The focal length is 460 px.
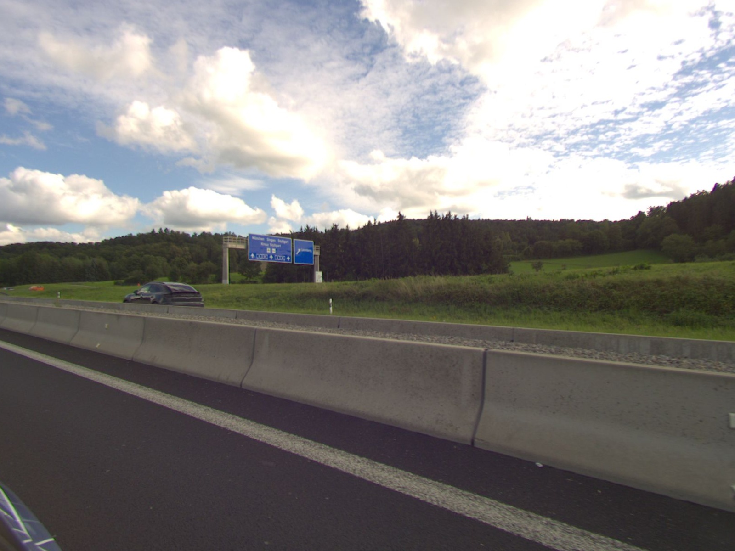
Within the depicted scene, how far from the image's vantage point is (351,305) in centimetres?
3130

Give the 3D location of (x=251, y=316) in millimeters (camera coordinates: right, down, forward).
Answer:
(-2693, 921, 10729)

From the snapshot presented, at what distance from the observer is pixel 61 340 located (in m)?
11.2

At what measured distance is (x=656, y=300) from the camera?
20.3 m

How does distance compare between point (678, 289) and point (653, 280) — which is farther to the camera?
point (653, 280)

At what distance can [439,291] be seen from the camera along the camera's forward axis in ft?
91.8

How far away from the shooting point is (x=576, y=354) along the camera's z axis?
5.23 meters

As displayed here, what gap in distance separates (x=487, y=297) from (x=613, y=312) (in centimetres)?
652

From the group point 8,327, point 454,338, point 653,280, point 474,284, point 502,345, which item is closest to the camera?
point 502,345

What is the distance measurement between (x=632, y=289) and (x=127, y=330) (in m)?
21.4

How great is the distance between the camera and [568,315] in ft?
71.5

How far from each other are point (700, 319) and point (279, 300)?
91.4 ft

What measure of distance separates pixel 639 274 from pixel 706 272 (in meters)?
3.10

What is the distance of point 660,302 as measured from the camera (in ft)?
65.9

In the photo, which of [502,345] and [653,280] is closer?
[502,345]

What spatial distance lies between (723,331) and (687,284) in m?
4.16

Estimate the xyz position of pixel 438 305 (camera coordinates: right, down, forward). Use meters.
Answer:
(4.22, 1.72, 27.30)

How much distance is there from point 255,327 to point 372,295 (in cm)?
2216

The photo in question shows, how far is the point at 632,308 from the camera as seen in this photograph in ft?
67.7

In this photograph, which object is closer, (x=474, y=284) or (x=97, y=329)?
(x=97, y=329)

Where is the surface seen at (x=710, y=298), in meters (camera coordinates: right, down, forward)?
(14.33, 0.94, 19.05)

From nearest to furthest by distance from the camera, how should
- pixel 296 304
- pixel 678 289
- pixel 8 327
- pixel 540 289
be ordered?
1. pixel 8 327
2. pixel 678 289
3. pixel 540 289
4. pixel 296 304

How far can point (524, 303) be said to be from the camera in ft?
79.4
